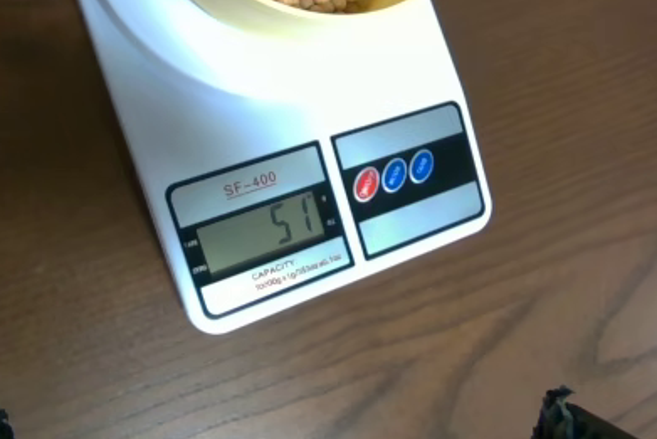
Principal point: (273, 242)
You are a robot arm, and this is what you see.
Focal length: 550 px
Query: Camera-frame coordinates of the grey display (x right, y up, z backward), in mm?
Result: (0, 6, -222)
